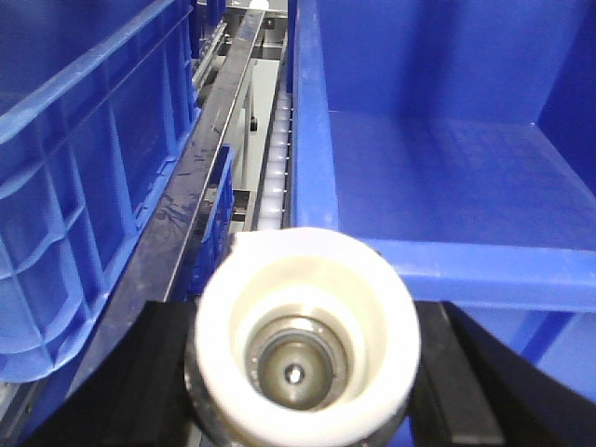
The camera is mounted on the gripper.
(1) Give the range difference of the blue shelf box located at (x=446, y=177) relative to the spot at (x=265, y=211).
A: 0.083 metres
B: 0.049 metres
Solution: A
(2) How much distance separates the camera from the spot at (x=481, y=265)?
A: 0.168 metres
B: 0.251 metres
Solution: A
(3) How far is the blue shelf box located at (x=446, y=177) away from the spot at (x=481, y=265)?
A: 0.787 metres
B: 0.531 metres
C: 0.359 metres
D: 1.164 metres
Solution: C
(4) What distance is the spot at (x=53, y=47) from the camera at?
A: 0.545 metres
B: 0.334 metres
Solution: A
